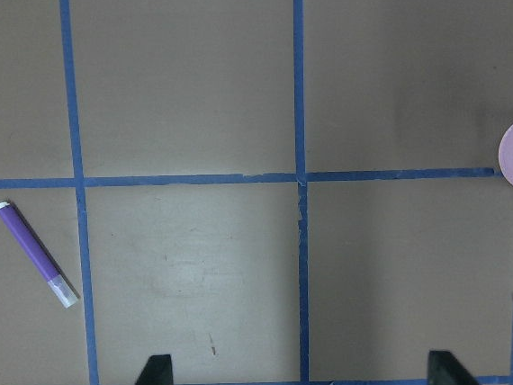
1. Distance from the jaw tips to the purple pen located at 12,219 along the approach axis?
29.2 cm.
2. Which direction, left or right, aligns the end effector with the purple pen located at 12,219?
The purple pen located at 12,219? left.
